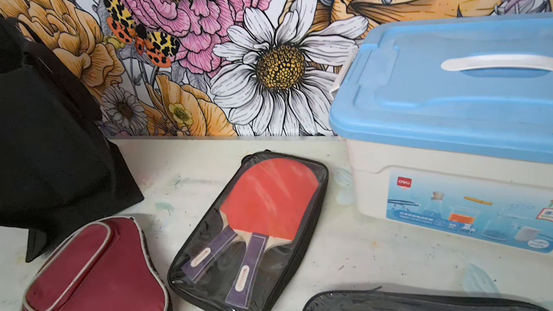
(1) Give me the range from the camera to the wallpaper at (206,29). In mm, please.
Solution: 520mm
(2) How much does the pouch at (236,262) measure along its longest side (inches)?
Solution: 10.8in
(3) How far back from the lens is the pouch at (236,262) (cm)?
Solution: 39.3cm
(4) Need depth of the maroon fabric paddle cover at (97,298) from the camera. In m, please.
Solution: 0.386m
